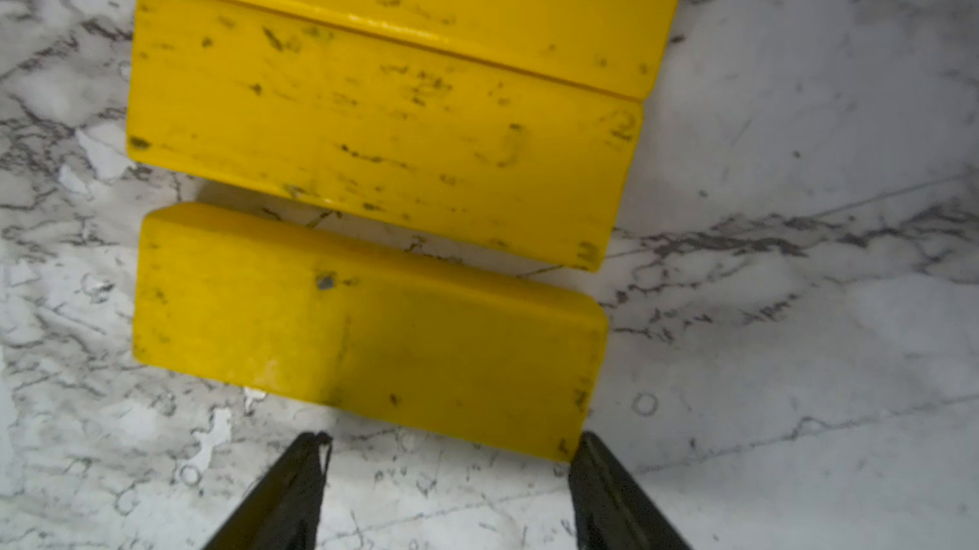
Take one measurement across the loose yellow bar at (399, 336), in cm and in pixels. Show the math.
Actual size ≈ 9.1 cm
Edge pixels: (137, 274), (595, 383)
Size in the image = √((595 - 137)² + (383 - 274)²) = 471 px
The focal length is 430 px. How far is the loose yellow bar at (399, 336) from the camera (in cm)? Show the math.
Depth = focal length × actual size / size in the image = 430 × 9.1 / 471 = 8.3 cm
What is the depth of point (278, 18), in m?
0.074
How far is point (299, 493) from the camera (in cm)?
8.1
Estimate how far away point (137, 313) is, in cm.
8.6
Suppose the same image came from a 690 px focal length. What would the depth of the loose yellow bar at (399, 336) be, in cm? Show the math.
Depth = focal length × actual size / size in the image = 690 × 9.1 / 471 = 13.3 cm
